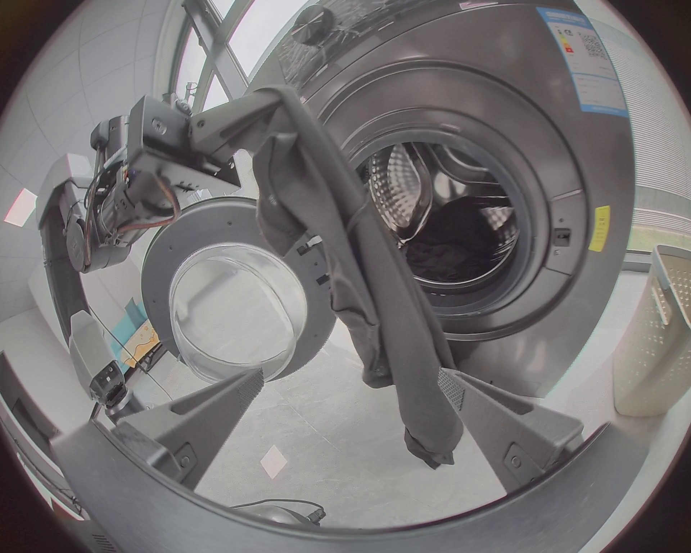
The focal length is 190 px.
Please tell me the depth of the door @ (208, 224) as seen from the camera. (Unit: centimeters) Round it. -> Around 28 cm.
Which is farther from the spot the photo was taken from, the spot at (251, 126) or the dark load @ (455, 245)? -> I'd go with the dark load @ (455, 245).
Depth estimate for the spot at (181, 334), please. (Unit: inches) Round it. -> Maybe 12 in.
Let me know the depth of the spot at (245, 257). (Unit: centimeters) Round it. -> Looks like 33 cm.
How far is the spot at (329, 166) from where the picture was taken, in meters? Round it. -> Depth: 0.11 m.
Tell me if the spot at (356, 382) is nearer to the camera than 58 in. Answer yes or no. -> yes
